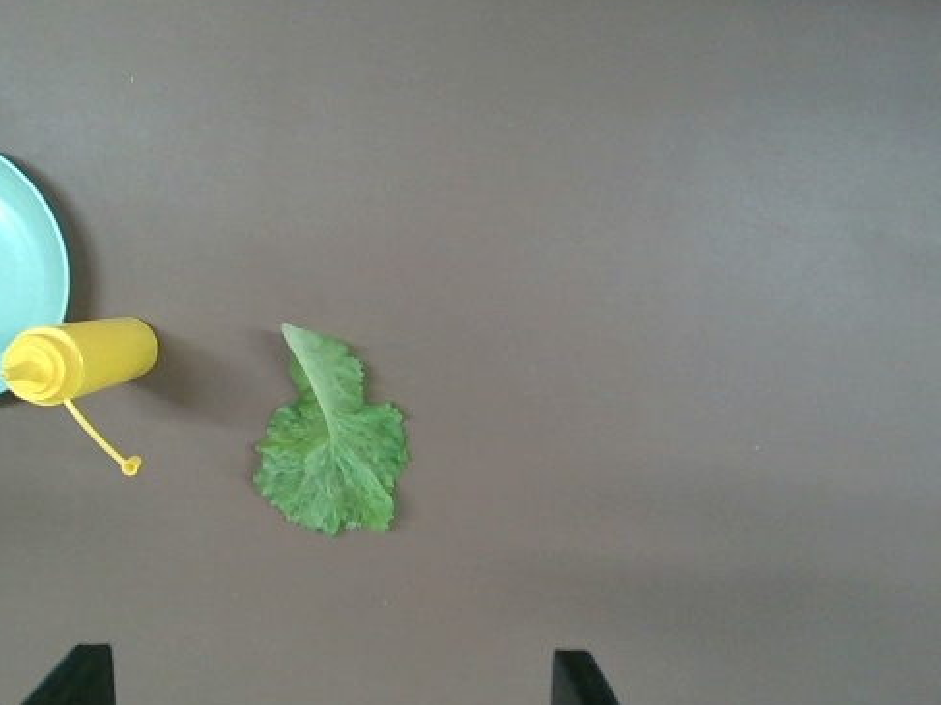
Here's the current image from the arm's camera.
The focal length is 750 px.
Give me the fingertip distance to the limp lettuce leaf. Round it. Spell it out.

sixteen inches

